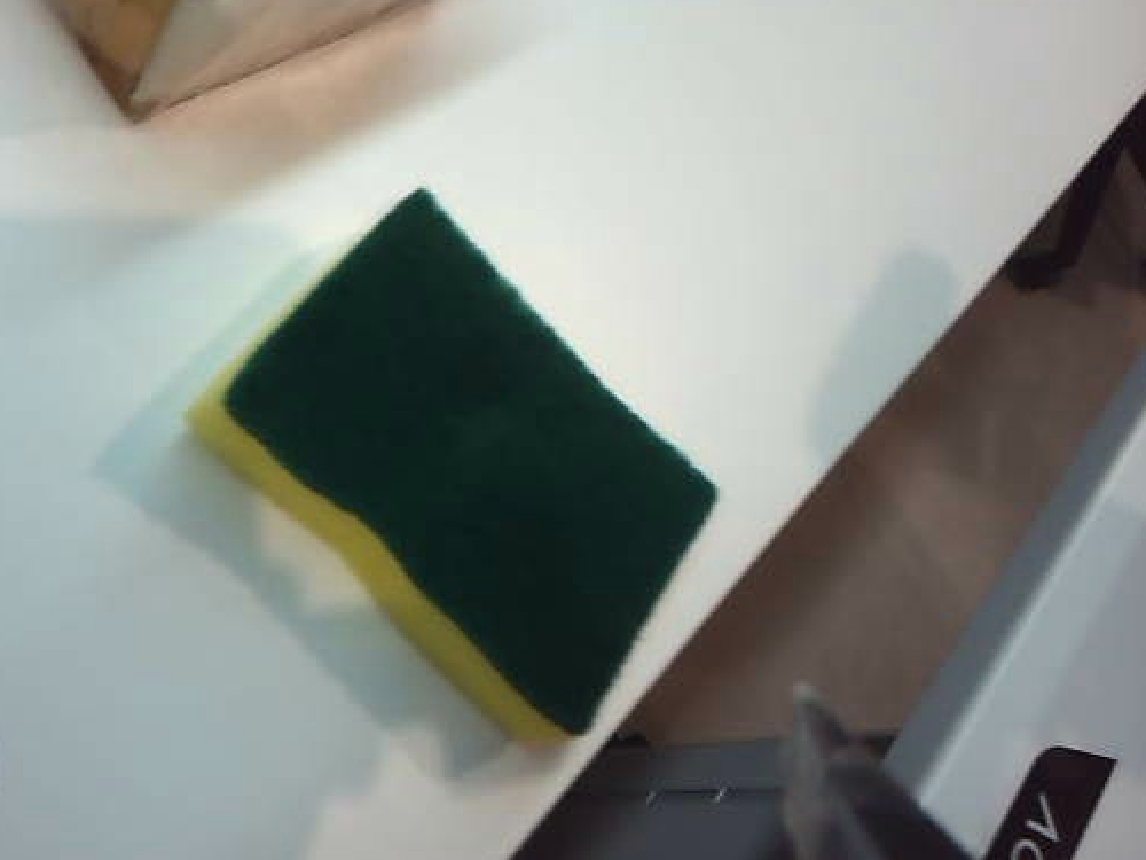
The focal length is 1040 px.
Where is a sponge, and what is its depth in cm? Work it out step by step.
Position in the image: (409, 411)
Endpoints: (301, 303), (634, 635)
Span in pixels = sqrt((634 - 301)^2 + (635 - 303)^2) = 470 px
True span: about 10.0 cm
Distance from the camera = focal length * true span / span in pixels = 1040 * 10.0 / 470 = 22.1 cm
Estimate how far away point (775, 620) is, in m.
1.192
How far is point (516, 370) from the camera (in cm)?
23.3
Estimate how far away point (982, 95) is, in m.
0.402
